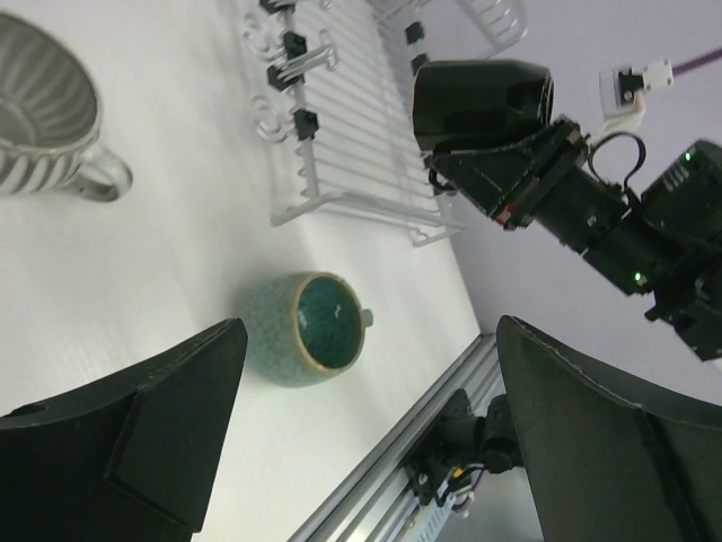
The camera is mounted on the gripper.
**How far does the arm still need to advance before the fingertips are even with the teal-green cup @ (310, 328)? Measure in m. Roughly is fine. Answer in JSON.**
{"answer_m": 0.16}

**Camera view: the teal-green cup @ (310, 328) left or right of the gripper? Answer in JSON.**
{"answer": "left"}

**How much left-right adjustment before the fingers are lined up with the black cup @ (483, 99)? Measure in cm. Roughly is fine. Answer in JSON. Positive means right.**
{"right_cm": 9}

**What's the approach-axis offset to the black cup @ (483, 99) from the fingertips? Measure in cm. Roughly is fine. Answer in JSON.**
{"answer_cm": 26}

